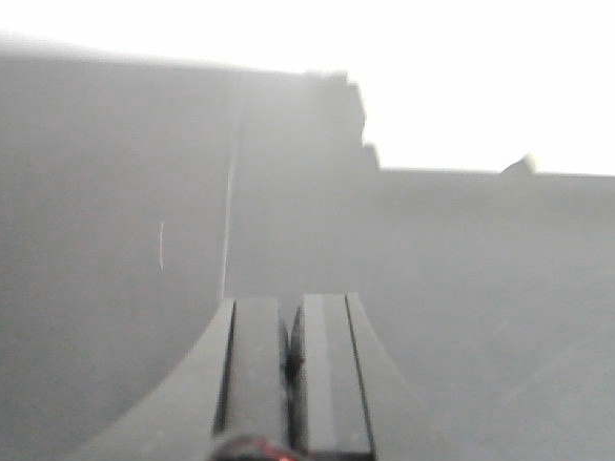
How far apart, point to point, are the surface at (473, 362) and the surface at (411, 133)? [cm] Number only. 20.6
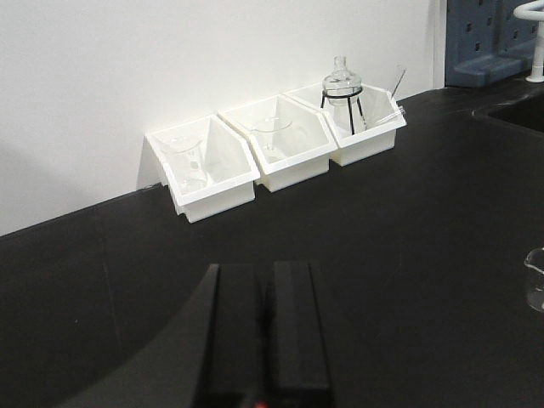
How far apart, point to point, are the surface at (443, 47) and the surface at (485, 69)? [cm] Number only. 11.5
